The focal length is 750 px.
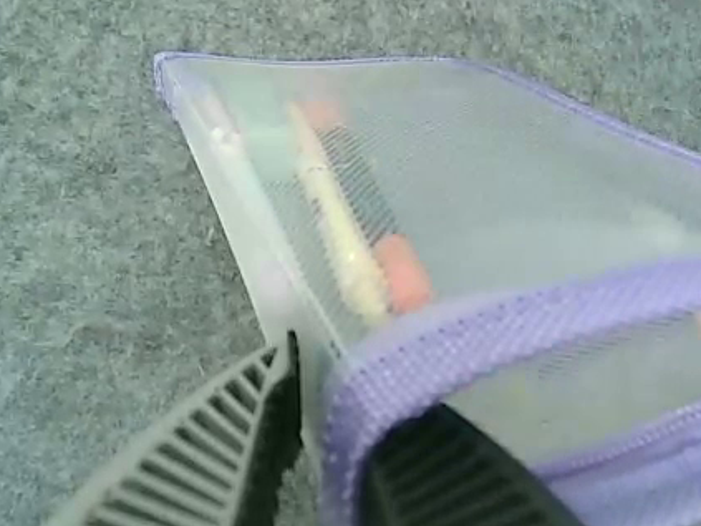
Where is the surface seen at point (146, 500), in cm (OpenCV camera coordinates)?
(-2.5, 2.9, 9.4)

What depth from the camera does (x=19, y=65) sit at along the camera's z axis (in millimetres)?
265

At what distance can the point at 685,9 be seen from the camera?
1.244 feet

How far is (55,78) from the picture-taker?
269 mm

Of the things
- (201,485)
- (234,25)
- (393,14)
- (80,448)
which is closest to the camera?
(201,485)

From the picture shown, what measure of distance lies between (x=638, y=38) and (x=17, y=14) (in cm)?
28.1

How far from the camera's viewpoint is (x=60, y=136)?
10.55 inches

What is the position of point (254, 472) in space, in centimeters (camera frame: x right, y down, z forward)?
(-1.3, 2.8, 10.1)

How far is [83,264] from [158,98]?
2.66 inches

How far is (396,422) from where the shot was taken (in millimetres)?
109

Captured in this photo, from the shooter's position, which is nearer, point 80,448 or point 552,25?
point 80,448

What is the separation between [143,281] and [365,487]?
0.599 feet

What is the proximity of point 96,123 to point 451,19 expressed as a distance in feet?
0.524

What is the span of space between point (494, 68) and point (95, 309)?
0.196 metres

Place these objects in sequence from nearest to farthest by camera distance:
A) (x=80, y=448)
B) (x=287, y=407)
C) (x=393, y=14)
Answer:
(x=287, y=407) → (x=80, y=448) → (x=393, y=14)

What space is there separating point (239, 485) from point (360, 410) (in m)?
0.020

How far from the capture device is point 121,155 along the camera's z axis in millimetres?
275

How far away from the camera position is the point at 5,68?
10.39 inches

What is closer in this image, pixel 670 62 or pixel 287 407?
pixel 287 407

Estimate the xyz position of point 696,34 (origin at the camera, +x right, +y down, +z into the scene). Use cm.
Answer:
(17.8, -11.8, 38.0)

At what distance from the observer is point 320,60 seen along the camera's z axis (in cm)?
30.5

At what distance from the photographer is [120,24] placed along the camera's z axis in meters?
0.279

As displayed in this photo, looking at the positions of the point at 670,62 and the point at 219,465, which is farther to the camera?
the point at 670,62
